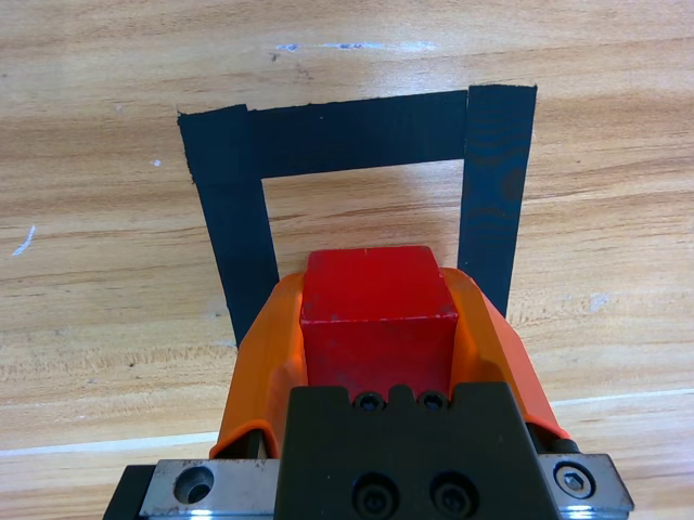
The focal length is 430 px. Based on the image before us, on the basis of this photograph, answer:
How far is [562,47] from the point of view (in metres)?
0.116

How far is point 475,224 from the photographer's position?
0.141 meters

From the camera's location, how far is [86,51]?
11.1 cm

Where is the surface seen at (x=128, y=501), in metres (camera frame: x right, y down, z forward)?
(-0.036, 0.040, 0.070)

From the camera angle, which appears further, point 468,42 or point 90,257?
point 90,257

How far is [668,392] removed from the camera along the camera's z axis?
185mm

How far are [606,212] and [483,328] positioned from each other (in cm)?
7.3

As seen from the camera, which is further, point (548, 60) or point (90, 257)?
point (90, 257)

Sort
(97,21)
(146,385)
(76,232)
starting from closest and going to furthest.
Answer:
(97,21), (76,232), (146,385)

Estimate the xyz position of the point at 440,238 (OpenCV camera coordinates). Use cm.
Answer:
(3.2, -0.8, 14.3)

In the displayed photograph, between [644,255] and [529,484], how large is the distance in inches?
4.89

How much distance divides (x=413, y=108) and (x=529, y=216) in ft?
0.175

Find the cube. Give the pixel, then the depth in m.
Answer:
(378,314), 0.109 m

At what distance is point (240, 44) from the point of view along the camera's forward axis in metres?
0.112

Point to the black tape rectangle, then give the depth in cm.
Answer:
(358, 134), 12.5 cm

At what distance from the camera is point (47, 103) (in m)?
0.117

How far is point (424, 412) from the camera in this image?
0.073 meters

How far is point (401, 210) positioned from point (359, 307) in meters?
0.041

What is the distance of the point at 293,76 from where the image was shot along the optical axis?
0.383 feet
